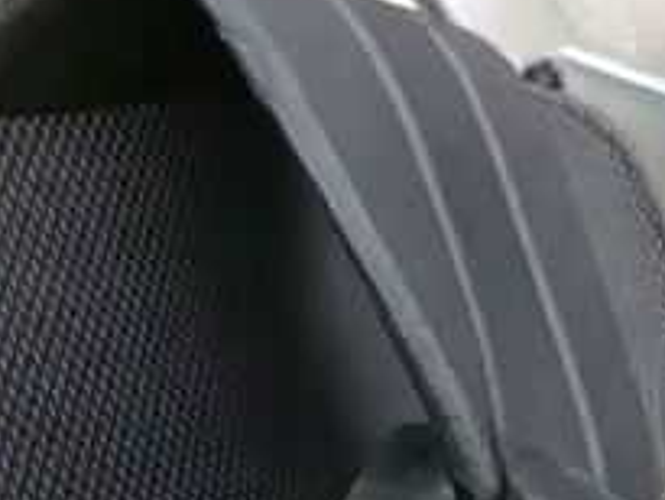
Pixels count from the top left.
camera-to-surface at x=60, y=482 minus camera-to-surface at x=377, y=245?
about 2.8 cm
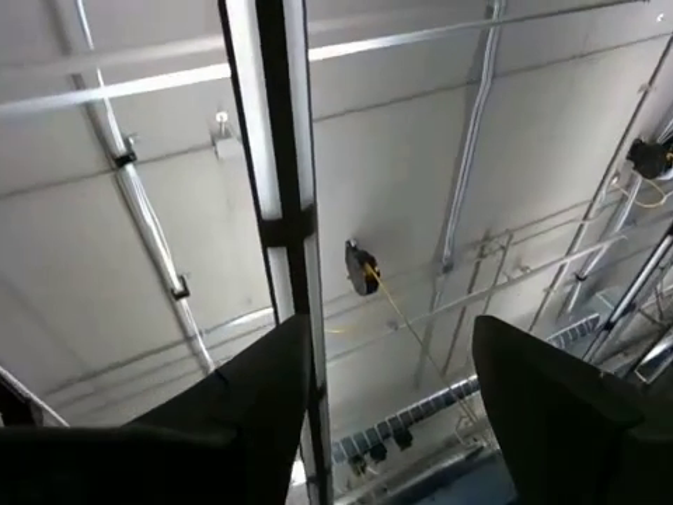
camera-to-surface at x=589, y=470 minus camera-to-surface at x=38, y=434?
about 2.7 cm
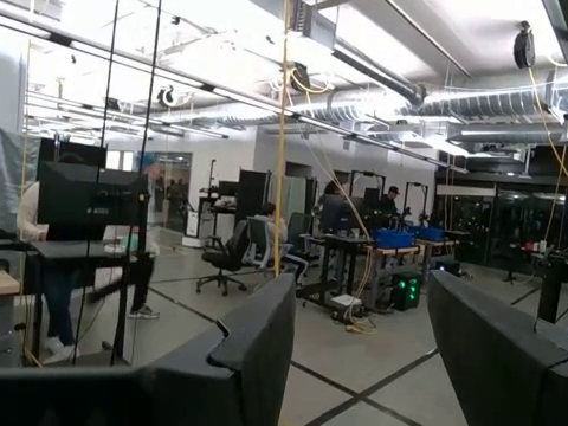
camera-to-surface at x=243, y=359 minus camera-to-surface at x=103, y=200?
about -252.5 cm
